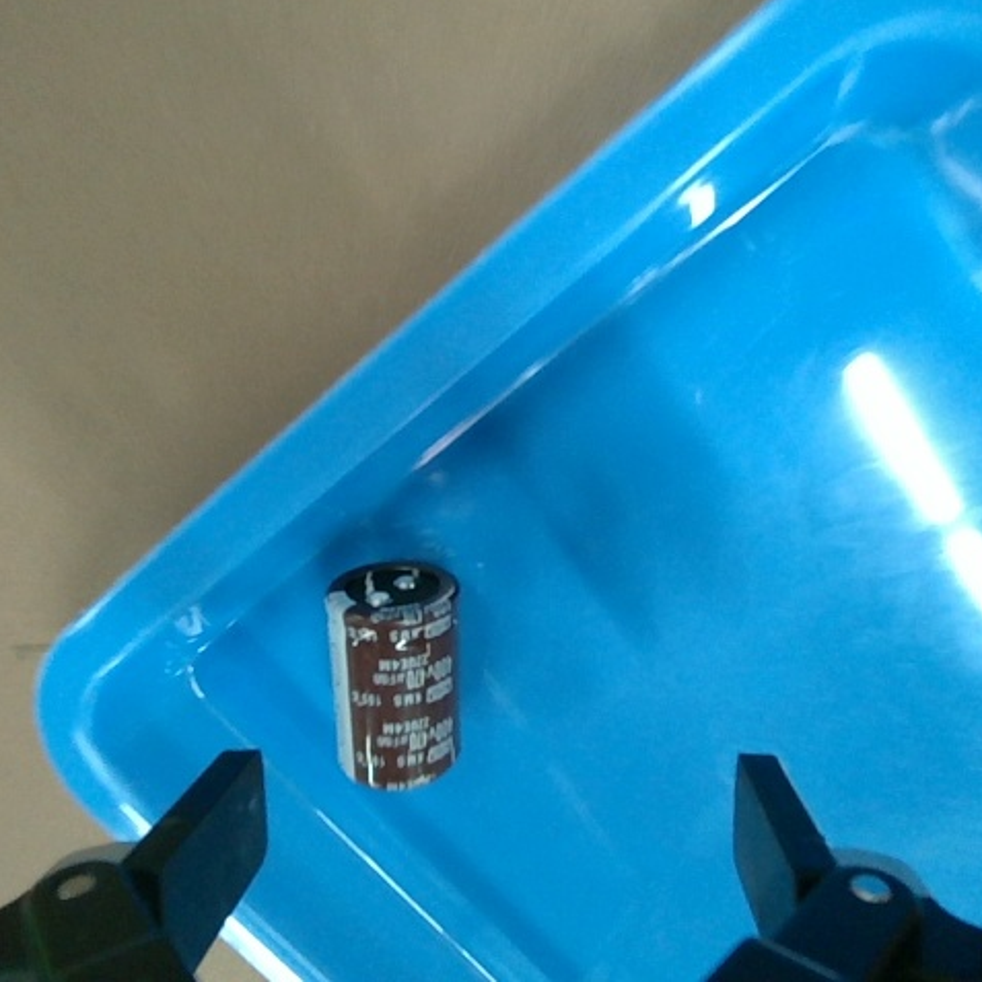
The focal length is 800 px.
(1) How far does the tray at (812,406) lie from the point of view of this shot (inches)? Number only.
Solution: 6.8
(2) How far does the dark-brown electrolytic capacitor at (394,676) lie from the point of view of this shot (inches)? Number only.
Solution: 6.9
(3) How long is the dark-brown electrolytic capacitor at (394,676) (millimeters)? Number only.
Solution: 52
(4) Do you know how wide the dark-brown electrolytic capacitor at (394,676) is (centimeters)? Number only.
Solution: 2.7
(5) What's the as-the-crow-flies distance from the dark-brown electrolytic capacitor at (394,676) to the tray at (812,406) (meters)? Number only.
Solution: 0.108
